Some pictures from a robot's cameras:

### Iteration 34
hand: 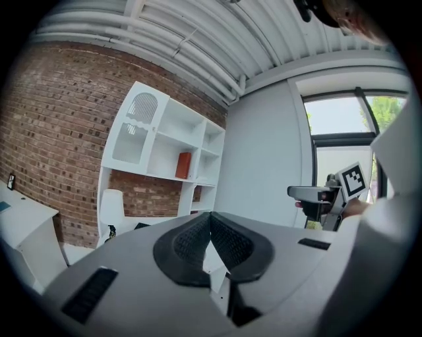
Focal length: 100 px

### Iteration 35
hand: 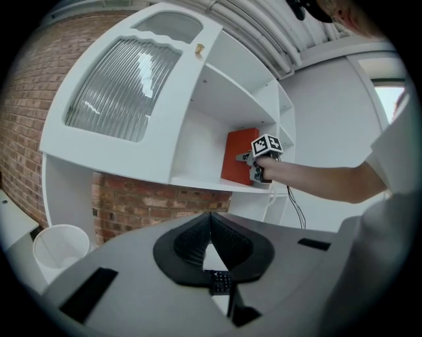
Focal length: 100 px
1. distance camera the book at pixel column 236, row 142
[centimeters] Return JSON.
{"answer_cm": 49.1}
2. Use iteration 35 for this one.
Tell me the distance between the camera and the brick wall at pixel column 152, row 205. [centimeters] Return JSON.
{"answer_cm": 42.6}
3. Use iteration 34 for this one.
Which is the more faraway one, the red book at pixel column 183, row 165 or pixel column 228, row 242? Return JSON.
{"answer": "red book at pixel column 183, row 165"}
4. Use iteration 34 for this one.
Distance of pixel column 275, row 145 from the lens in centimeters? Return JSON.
{"answer_cm": 95.1}
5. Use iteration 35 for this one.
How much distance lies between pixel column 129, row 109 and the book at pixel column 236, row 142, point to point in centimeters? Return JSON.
{"answer_cm": 45.2}
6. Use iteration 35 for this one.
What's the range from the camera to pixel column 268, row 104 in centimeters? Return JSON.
{"answer_cm": 43.4}
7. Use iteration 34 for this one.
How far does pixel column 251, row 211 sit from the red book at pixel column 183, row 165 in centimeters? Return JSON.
{"answer_cm": 87.3}
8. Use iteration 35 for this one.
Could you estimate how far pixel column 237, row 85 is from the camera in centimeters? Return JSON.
{"answer_cm": 25.5}
